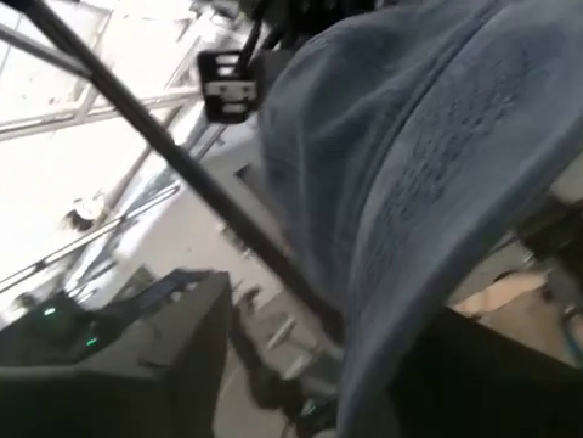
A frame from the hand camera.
which nearer the spot at (175, 79) or the spot at (428, 288) = spot at (428, 288)
the spot at (555, 223) camera depth (feet) = 1.8
camera range to the spot at (27, 201) (feet) = 11.3
